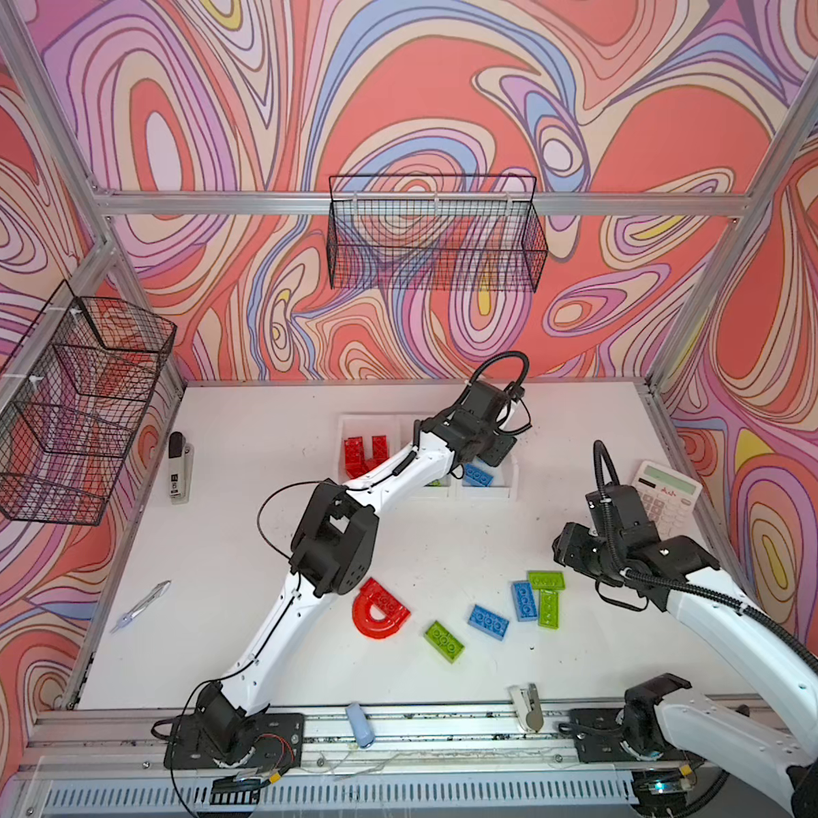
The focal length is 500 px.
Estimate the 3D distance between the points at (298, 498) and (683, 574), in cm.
44.9
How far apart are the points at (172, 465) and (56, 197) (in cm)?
51.6
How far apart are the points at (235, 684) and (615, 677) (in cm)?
58.9
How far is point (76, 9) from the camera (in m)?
0.72
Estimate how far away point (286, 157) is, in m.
0.89
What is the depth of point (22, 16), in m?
0.72
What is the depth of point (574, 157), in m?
0.90
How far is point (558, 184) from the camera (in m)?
0.94
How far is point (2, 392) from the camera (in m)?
0.70
